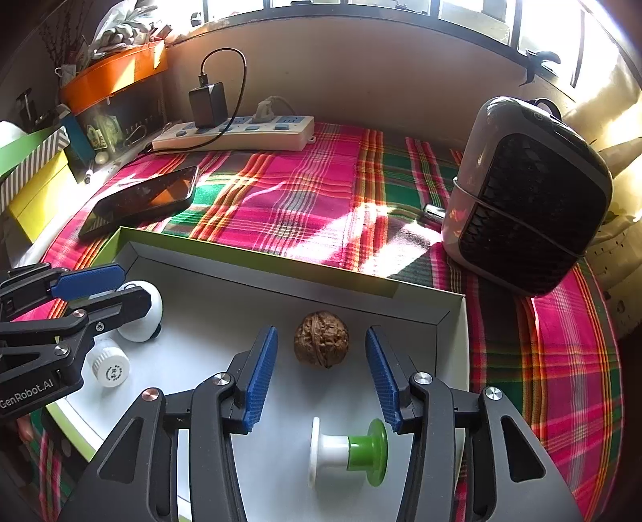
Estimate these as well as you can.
In this image, the depth of the box at (281, 273) is roughly 136 mm.
The image puts the walnut at (321, 339) at a depth of 112 mm.
The real-world distance between the box at (281, 273) and the walnut at (321, 339) is approximately 45 mm.
